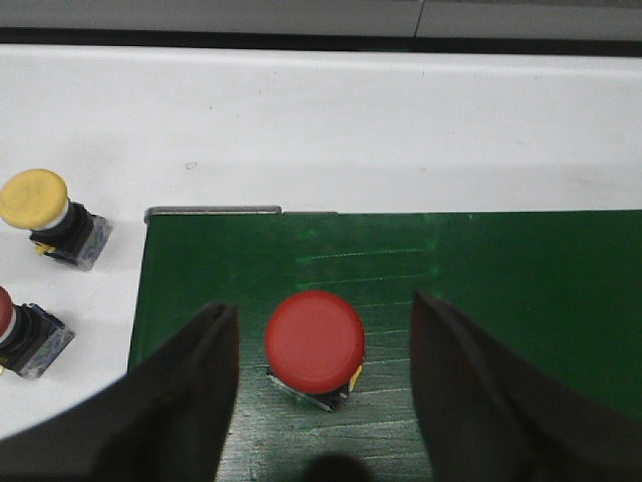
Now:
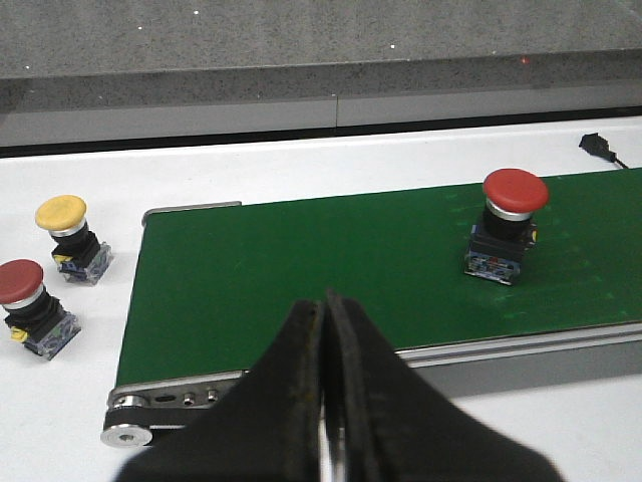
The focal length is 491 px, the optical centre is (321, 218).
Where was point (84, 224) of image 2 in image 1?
[68, 209]
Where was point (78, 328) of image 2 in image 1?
[71, 334]
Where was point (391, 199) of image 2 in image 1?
[494, 223]
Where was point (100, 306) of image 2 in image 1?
[98, 304]
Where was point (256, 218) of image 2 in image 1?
[301, 236]
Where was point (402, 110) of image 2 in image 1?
[513, 26]
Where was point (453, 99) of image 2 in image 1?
[591, 18]
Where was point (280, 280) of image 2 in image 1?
hidden
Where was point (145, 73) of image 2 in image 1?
out of view
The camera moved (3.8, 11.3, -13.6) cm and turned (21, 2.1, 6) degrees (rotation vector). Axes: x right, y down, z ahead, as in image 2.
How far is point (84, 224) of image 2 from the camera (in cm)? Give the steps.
Match in image 1: (68, 209)
Lens distortion: small
With the camera's turn undone = (68, 209) rotated by (-21, -2.1, -6) degrees = (35, 429)
Disparity in y = 429 - 224 = 205 px
Pixels from centre = 429 - 218 = 211 px
Depth = (focal length * move down - pixels from centre * move ahead) / disparity = (491 * 11.3 - 211 * (-13.6)) / 205 = (5548.3 - (-2869.6)) / 205 = 8417.9 / 205 = 41.1 cm
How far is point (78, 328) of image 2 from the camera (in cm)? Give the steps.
Match in image 1: (71, 334)
Lens distortion: small
With the camera's turn undone = (71, 334) rotated by (-21, -2.1, -6) degrees = (24, 593)
Disparity in y = 593 - 328 = 265 px
Pixels from centre = 593 - 218 = 375 px
Depth = (focal length * move down - pixels from centre * move ahead) / disparity = (491 * 11.3 - 375 * (-13.6)) / 265 = (5548.3 - (-5100)) / 265 = 10648.3 / 265 = 40.2 cm
